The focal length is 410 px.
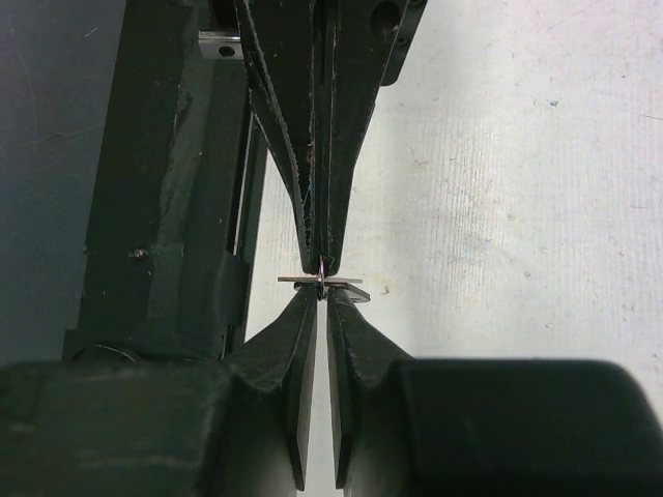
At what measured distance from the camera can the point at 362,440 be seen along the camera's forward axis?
0.188 ft

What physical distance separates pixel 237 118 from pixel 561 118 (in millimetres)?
259

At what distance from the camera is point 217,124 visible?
354mm

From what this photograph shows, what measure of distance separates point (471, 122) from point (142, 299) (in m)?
0.303

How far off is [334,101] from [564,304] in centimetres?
25.2

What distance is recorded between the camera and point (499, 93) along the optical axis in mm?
314

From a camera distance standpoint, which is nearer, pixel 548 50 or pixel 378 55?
pixel 378 55

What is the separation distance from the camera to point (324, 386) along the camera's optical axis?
1.005 ft

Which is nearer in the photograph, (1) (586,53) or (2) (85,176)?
(1) (586,53)

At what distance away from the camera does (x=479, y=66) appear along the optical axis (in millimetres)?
320

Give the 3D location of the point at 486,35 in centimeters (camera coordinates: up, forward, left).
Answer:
(16.9, 32.3, -12.5)

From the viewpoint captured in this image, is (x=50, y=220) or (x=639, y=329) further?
(x=50, y=220)

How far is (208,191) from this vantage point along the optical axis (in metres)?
0.346

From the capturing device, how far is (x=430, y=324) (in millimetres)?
299

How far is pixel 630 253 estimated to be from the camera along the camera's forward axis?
0.283 m

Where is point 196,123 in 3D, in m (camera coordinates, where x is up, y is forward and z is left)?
(0.108, 0.356, 0.117)

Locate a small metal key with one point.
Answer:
(347, 282)

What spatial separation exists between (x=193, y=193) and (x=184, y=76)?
110 mm
